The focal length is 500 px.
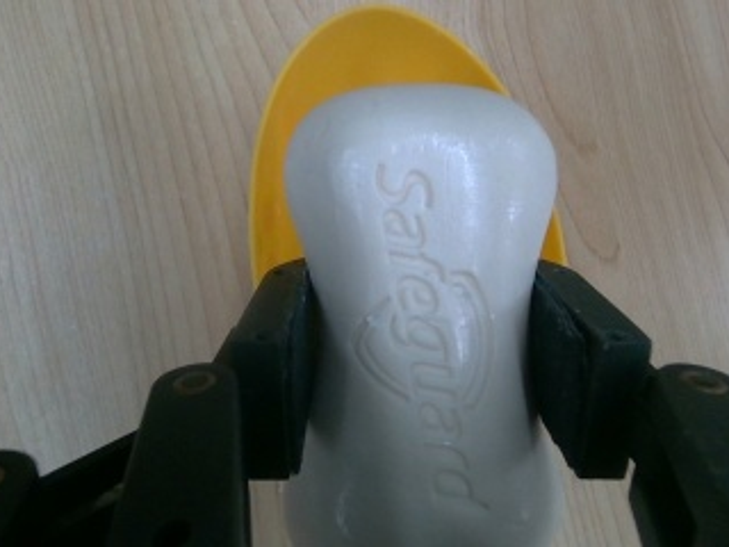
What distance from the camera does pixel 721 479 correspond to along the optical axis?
0.166 feet

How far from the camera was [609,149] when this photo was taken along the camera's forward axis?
0.602 feet

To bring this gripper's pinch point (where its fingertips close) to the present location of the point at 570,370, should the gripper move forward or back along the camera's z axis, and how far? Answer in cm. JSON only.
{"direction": "back", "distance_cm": 3.7}

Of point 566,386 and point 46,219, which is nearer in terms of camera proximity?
point 566,386

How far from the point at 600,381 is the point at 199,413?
0.055 m

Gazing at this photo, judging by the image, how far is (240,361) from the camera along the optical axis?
70 mm

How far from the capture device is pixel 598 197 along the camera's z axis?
18.2 centimetres

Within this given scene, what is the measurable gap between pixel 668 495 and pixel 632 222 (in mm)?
143

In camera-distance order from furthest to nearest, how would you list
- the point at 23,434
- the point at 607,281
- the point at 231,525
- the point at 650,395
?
1. the point at 607,281
2. the point at 23,434
3. the point at 650,395
4. the point at 231,525

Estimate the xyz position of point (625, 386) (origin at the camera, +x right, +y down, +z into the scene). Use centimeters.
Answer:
(3.7, 1.6, 7.0)

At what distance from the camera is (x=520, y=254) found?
8.2 cm

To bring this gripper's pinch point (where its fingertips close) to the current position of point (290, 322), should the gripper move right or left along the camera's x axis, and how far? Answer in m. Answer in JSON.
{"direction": "left", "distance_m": 0.023}

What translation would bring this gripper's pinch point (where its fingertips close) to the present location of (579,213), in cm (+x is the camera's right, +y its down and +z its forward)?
(6.8, -2.9, 6.9)

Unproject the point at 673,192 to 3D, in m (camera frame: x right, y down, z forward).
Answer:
(0.118, -0.031, 0.185)

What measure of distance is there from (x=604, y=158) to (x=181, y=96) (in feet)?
0.506

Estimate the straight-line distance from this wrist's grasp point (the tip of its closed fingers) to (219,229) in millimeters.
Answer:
85

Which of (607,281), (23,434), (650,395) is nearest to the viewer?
(650,395)

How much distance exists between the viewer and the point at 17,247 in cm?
16.2

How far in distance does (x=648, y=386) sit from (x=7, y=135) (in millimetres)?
193

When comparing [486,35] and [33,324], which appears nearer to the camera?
[33,324]

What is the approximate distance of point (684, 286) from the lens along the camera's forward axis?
18.3cm

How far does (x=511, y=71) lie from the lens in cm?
18.2

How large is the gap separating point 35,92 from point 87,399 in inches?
4.04

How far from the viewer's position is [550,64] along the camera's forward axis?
18.3 centimetres

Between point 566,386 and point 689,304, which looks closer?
point 566,386

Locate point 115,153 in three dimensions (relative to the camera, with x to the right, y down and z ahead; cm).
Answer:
(-8.3, -4.0, 16.6)
